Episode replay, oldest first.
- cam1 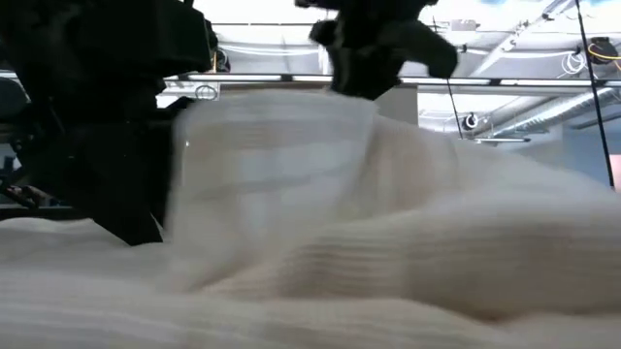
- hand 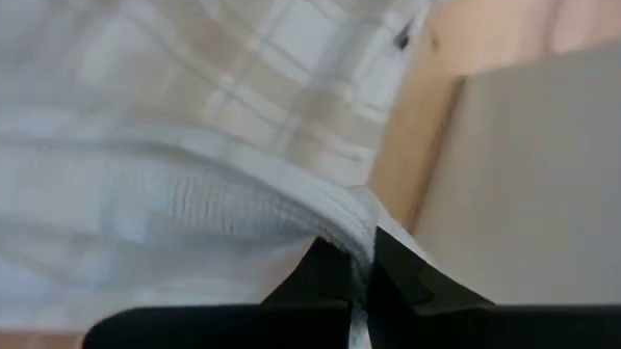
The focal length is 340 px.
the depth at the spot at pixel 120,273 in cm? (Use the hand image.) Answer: 17.0 centimetres.
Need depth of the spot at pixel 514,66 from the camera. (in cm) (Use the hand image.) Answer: 24.3 centimetres.
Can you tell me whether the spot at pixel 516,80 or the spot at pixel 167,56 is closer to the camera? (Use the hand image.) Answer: The spot at pixel 167,56.
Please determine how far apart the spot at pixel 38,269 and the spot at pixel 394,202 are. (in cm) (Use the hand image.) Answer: 21.5 centimetres.
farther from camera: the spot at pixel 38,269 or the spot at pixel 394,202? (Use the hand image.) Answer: The spot at pixel 394,202.
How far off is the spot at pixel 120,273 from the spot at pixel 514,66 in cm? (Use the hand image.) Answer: 28.7 centimetres.
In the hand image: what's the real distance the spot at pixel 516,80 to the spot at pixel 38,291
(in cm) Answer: 31.0 centimetres.
